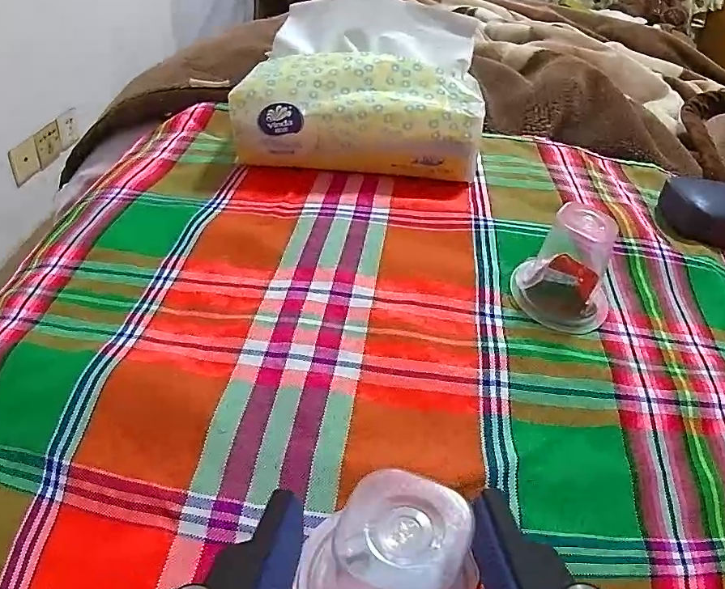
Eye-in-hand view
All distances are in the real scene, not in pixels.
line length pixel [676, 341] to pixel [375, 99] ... 0.185 m
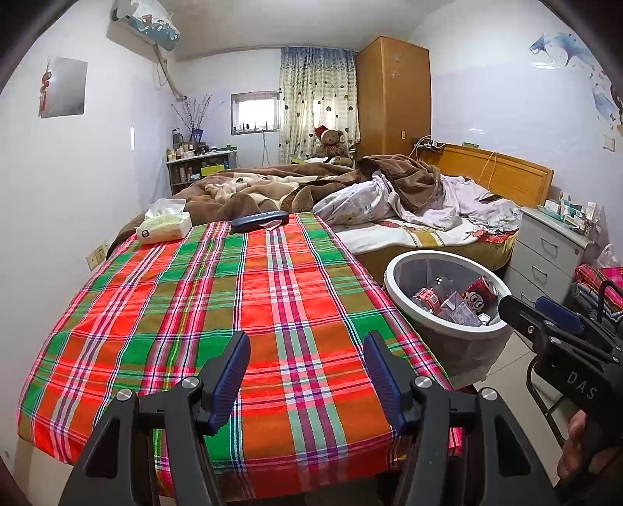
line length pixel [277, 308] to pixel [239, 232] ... 0.298 m
